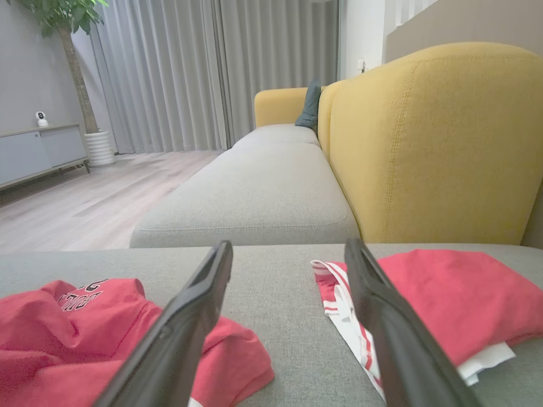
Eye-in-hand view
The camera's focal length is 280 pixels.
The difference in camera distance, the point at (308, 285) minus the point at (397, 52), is -4 feet.
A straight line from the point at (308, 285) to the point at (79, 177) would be 11 feet long.
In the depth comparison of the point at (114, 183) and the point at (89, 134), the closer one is the point at (114, 183).
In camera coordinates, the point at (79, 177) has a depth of 9 feet.
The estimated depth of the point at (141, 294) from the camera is 1 foot.
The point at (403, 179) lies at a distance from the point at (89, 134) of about 12 feet.
